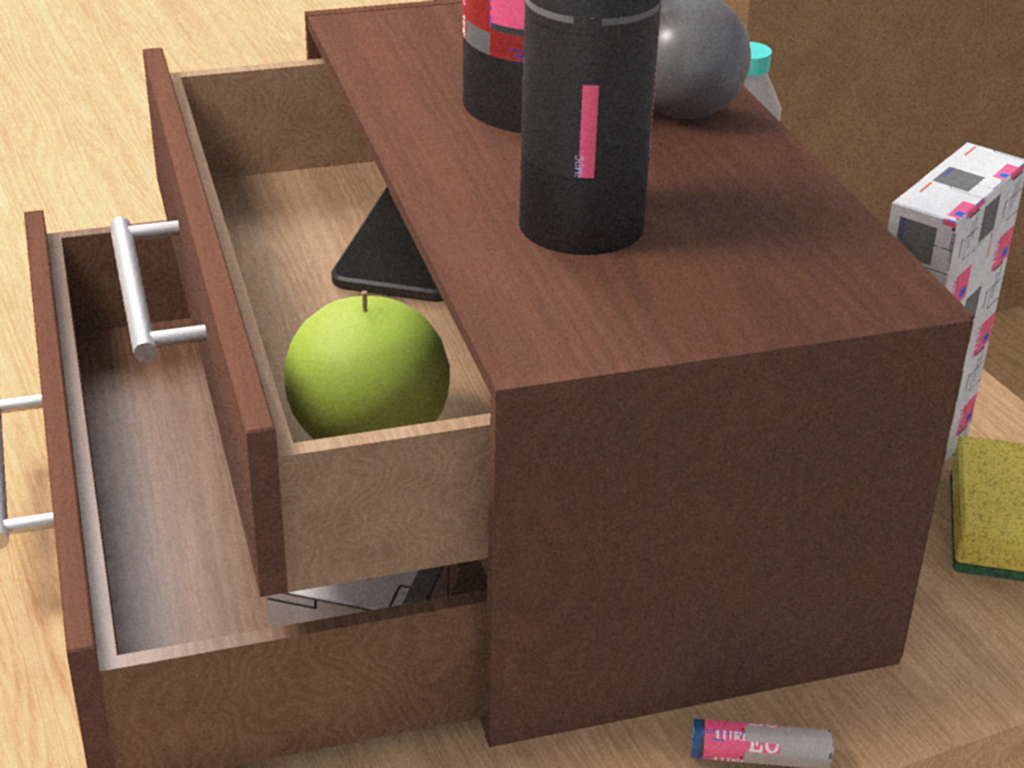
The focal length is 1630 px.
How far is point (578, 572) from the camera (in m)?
0.728
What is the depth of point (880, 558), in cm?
78.0
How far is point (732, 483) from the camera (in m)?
0.725
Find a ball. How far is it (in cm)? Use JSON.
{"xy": [699, 58], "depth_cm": 83.6}
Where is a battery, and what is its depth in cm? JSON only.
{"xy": [761, 744], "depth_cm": 75.8}
